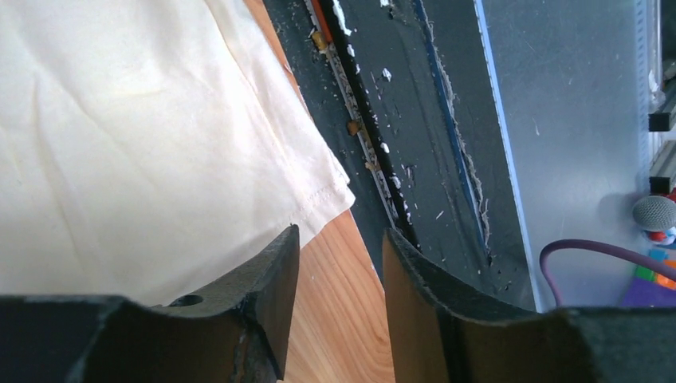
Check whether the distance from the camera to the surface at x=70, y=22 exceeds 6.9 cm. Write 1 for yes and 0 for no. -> 1
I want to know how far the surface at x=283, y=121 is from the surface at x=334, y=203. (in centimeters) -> 4.9 cm
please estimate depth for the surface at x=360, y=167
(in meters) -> 0.226 m
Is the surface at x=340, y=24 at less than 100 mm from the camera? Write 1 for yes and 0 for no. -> 0
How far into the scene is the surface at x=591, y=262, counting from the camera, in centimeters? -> 44.1 cm
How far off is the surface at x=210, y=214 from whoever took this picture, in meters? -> 0.151 m
